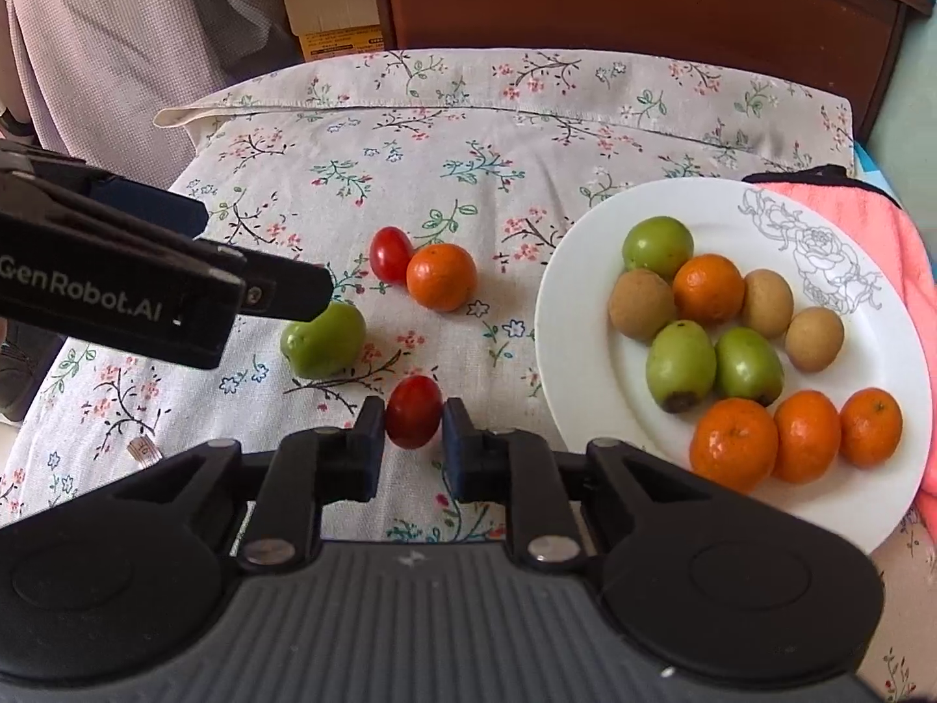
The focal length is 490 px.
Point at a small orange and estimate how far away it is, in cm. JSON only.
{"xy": [808, 419], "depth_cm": 11.7}
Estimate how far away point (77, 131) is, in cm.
45.8
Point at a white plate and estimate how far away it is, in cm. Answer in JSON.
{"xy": [592, 369], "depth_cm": 17.1}
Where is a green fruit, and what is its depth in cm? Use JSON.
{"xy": [682, 361], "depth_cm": 14.7}
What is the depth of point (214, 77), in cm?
45.8
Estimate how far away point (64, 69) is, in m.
0.410
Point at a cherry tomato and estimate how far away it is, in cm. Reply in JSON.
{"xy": [415, 404], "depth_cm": 13.4}
